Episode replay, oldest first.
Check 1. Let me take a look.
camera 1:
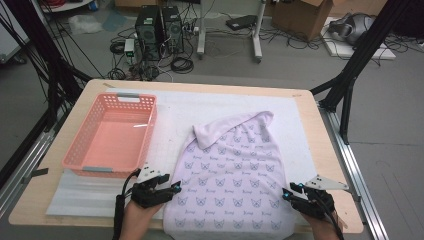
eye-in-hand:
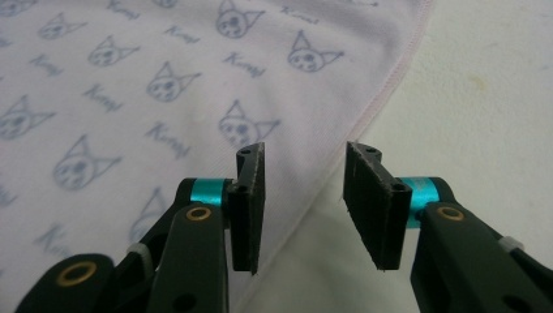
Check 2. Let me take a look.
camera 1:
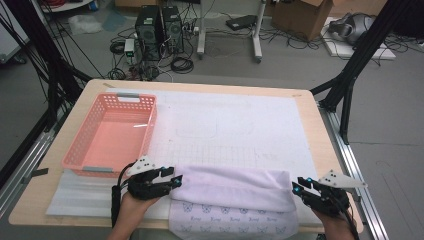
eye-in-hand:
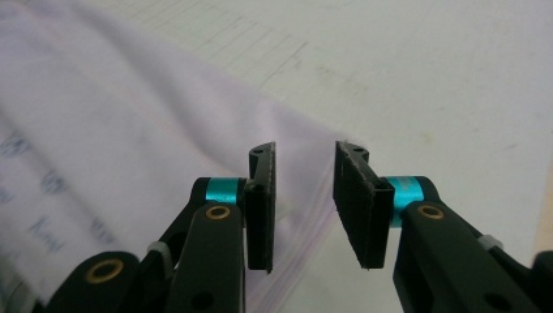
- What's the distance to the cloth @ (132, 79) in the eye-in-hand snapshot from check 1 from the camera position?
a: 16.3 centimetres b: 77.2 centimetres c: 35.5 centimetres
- a
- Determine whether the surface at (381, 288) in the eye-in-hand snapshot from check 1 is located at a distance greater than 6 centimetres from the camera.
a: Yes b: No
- a
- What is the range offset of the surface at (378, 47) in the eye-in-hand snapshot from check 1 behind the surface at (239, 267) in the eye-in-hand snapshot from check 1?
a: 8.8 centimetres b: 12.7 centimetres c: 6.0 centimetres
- a
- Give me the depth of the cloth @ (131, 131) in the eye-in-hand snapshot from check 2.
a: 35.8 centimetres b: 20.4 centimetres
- b
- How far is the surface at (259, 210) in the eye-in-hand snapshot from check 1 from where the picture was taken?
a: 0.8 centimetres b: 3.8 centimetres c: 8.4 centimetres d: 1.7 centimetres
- c
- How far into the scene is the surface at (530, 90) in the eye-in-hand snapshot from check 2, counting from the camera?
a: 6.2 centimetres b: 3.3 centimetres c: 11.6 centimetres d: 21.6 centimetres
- d
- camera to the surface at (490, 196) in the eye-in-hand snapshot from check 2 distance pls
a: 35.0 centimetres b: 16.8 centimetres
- b
